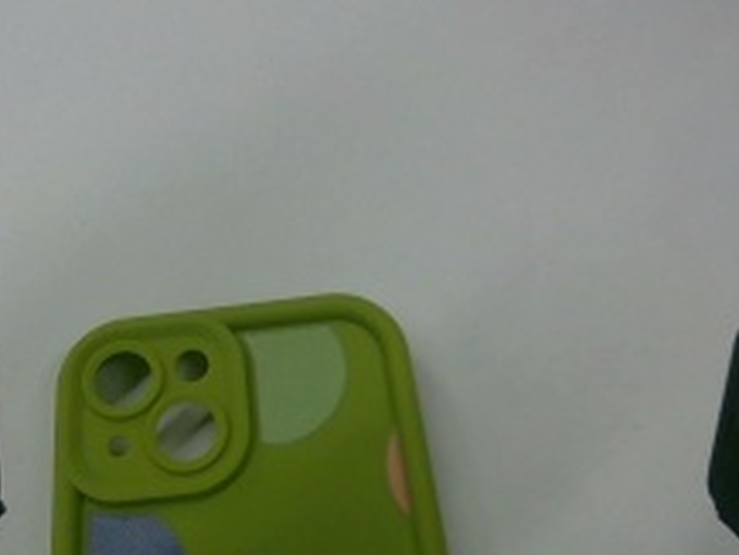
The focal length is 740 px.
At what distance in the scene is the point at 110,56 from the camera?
8.62 inches

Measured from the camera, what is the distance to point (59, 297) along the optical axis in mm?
178

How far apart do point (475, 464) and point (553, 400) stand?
0.079 ft

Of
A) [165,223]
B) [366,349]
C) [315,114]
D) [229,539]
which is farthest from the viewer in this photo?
[315,114]

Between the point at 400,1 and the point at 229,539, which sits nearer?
the point at 229,539

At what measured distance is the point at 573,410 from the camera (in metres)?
0.171

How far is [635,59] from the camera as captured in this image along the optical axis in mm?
226

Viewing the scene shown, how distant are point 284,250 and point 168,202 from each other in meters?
0.035

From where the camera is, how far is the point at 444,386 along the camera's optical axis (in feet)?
0.565

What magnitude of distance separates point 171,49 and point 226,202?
0.060 m

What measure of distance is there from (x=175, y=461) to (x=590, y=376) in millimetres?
96

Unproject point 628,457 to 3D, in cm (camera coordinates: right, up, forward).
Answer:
(5.6, -4.0, 16.6)

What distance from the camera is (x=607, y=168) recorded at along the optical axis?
0.206 m

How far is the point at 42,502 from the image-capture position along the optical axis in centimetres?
15.3

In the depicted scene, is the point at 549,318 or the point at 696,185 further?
the point at 696,185

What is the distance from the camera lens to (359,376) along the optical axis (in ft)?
0.530

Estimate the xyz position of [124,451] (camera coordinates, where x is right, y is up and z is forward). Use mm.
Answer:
(-52, -37, 150)

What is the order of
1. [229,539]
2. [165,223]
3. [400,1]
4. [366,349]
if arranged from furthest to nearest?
[400,1], [165,223], [366,349], [229,539]

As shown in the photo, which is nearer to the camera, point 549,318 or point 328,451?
point 328,451

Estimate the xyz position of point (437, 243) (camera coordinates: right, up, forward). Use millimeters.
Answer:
(17, 8, 191)

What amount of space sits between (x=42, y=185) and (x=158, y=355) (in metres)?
0.070

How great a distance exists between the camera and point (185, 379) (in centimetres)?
16.0

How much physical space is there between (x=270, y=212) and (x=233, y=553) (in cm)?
8.8
